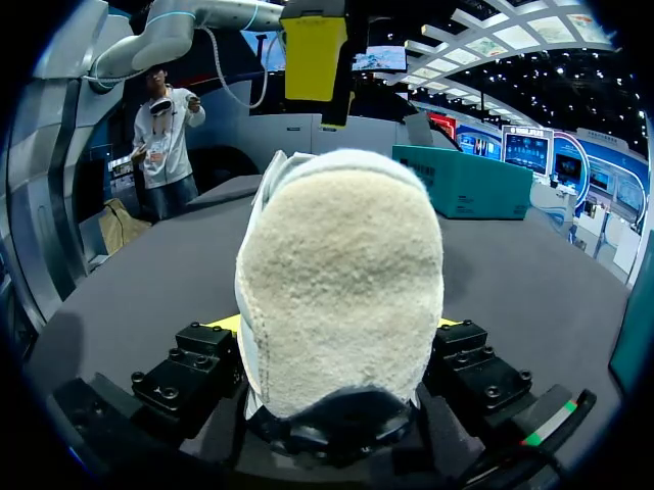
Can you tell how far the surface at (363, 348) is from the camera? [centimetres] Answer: 4.8 cm.
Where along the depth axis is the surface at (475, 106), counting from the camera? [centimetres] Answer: 449.4 cm.
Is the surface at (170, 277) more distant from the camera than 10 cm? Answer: Yes.
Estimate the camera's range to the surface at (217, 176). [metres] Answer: 2.282 m.
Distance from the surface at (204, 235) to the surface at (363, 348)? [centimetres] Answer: 33.0 cm.
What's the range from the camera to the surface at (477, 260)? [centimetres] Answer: 24.4 cm.
